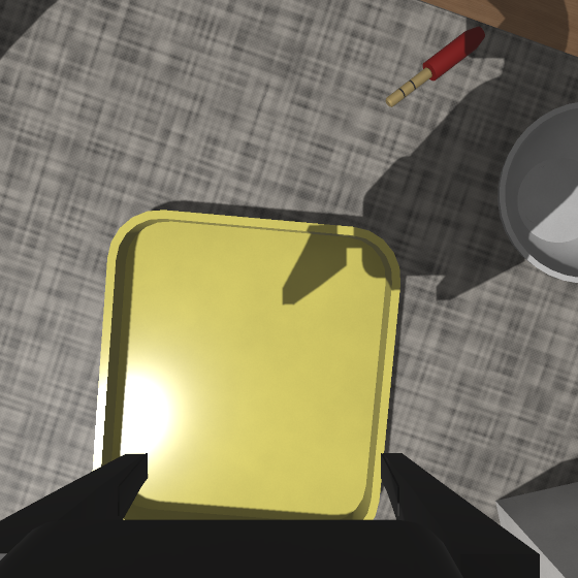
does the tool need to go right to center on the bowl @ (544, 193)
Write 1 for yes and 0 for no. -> 1
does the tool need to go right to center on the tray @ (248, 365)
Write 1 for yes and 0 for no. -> 0
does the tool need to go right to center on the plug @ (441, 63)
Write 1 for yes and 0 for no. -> 1
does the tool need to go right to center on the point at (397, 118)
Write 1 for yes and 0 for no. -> 1
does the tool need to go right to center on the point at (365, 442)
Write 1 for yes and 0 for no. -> 1
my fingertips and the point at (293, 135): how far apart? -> From the fingertips, the distance to the point at (293, 135) comes to 7.7 in.
